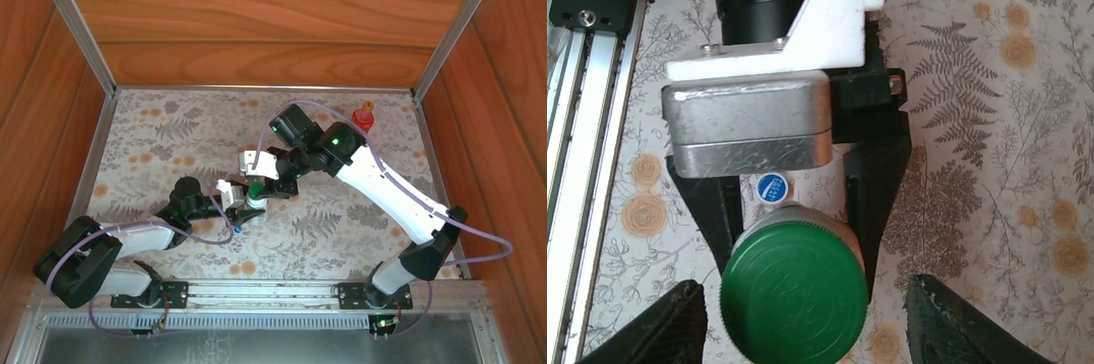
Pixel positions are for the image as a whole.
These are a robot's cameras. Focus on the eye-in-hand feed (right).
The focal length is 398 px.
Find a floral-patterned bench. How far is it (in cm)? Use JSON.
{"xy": [1000, 118], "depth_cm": 40.1}
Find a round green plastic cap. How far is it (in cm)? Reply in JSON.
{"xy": [793, 302], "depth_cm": 10.2}
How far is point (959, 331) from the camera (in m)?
0.065
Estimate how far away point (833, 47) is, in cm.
10.0
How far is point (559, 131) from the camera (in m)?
0.354
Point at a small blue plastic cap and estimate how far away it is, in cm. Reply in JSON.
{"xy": [772, 185], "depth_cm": 35.4}
